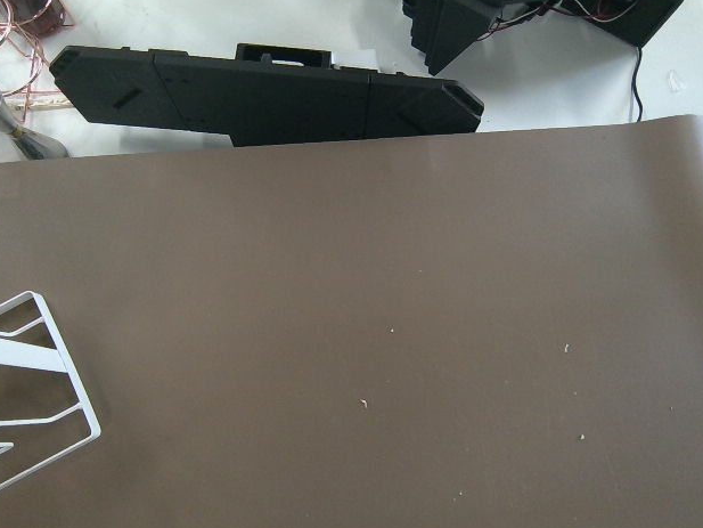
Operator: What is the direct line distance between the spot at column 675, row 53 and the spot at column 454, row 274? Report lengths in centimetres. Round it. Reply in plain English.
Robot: Around 46 centimetres, point to point.
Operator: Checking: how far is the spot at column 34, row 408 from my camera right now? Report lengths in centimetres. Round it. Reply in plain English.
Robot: 42 centimetres from the camera.
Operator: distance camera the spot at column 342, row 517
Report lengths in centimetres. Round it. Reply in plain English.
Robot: 41 centimetres from the camera.
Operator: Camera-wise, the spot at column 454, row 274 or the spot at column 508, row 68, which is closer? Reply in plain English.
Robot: The spot at column 454, row 274 is the nearer one.
